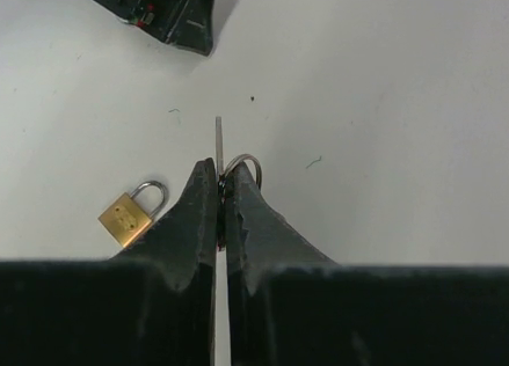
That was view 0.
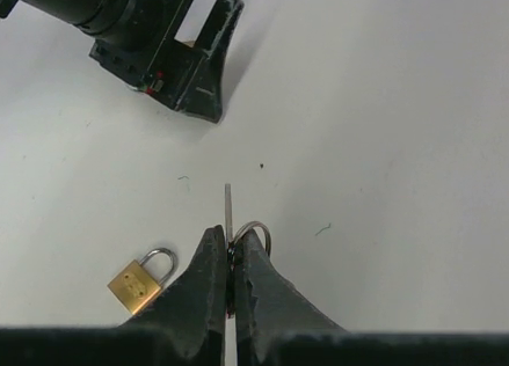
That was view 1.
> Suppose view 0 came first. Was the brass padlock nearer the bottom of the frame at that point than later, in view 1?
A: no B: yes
A: no
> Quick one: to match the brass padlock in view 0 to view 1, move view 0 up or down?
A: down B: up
A: down
